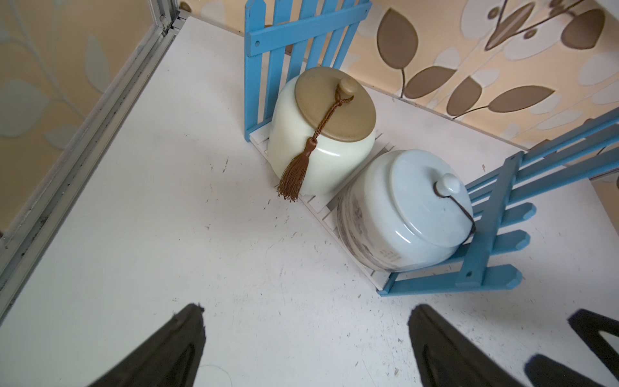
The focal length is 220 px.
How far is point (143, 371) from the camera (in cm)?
6.1
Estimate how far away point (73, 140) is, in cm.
28.9
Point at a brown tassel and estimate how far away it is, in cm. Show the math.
Position in the image: (295, 173)
Endpoints: (283, 198), (340, 96)
Apparent size = sqrt((340 - 283)^2 + (198 - 96)^2) = 117 px
True size: about 13.5 cm
Depth = focal length * true size / apparent size = 220 * 13.5 / 117 = 25.4 cm
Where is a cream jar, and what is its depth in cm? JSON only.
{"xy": [321, 141], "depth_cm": 22.6}
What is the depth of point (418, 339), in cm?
8.9
